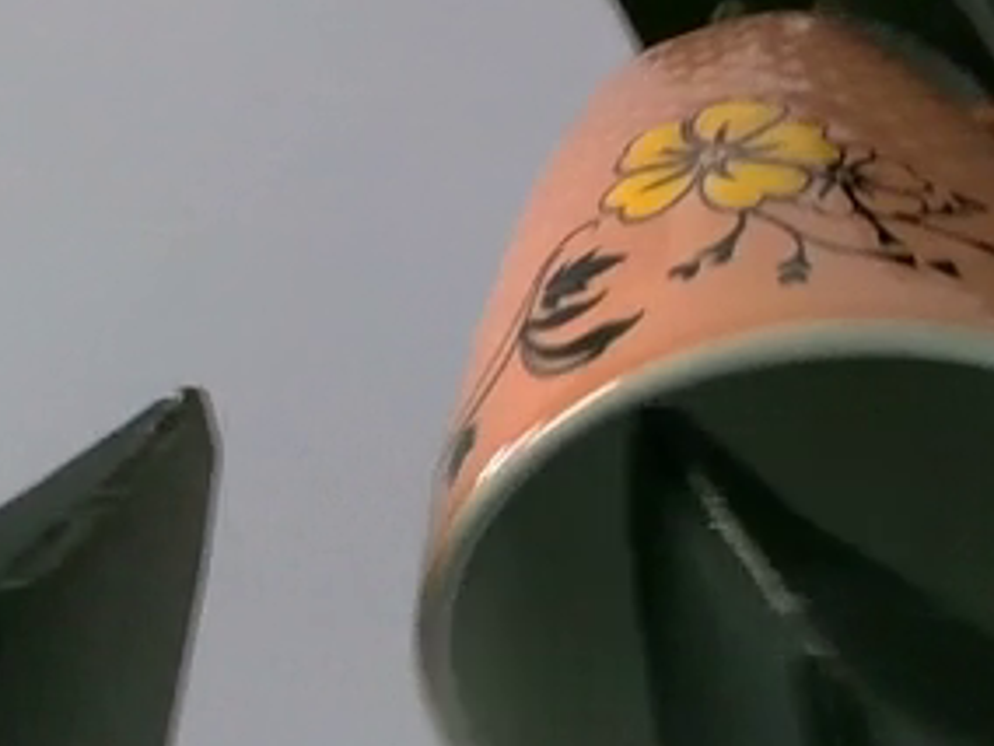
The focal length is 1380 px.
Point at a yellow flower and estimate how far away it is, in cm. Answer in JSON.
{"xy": [743, 155], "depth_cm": 12.2}
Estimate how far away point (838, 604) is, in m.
0.092
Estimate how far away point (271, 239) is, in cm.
65.8
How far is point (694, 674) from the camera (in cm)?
12.0
